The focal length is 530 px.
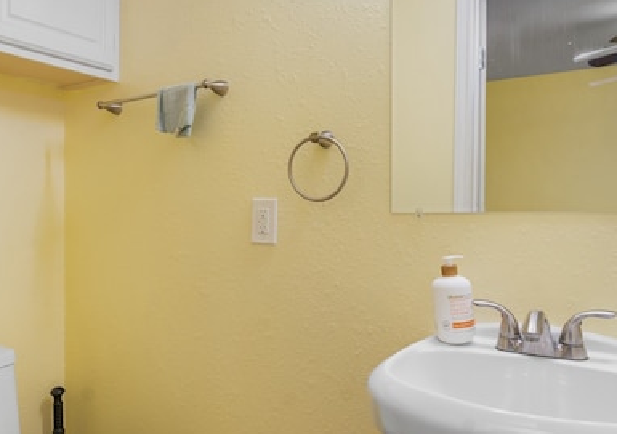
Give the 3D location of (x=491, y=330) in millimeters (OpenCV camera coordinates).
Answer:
(371, 234, 1107)

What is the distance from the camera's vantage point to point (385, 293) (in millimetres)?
1250

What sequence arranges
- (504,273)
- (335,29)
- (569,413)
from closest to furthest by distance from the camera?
(569,413) → (504,273) → (335,29)

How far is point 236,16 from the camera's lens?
1486 millimetres

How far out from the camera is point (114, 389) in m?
1.73

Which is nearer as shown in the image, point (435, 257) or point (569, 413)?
point (569, 413)

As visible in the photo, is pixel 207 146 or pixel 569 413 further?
pixel 207 146

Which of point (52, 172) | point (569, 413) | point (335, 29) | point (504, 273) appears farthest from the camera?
point (52, 172)

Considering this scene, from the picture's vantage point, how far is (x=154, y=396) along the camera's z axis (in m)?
1.63

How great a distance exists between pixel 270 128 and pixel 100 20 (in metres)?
0.74

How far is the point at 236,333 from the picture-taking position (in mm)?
1465

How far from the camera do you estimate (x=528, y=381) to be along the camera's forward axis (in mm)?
986

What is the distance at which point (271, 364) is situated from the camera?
140 cm

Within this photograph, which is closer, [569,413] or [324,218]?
[569,413]

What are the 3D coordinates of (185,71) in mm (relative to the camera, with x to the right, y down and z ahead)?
(-376, -440, 1581)

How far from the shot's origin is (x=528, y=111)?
3.72ft

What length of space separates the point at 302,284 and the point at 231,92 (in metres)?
0.58

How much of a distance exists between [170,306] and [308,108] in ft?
2.43

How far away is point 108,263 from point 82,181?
0.32 m

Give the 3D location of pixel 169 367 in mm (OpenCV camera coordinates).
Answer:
(-434, 467, 1598)

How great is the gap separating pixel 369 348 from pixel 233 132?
0.69 metres

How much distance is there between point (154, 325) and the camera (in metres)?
1.63

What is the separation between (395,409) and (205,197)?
0.92 m
